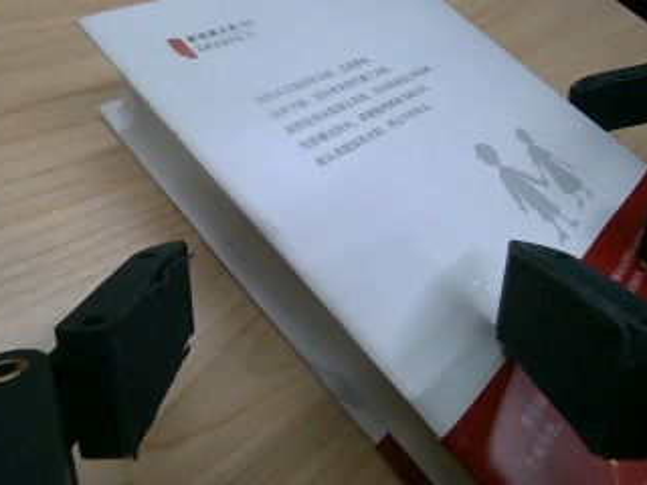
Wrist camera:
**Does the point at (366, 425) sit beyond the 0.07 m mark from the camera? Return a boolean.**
true

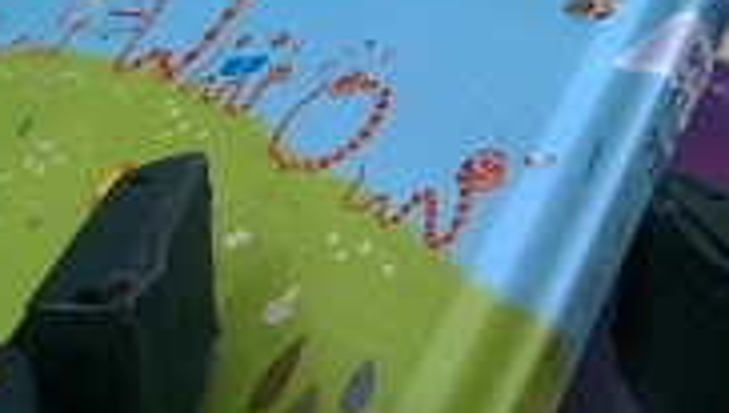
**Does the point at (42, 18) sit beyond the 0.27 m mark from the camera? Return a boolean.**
false

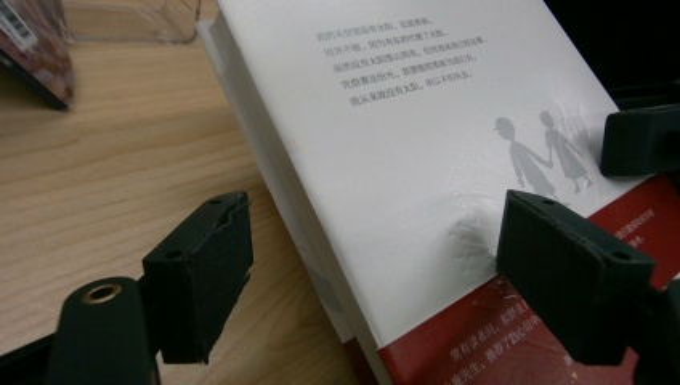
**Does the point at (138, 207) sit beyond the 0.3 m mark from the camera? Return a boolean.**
false

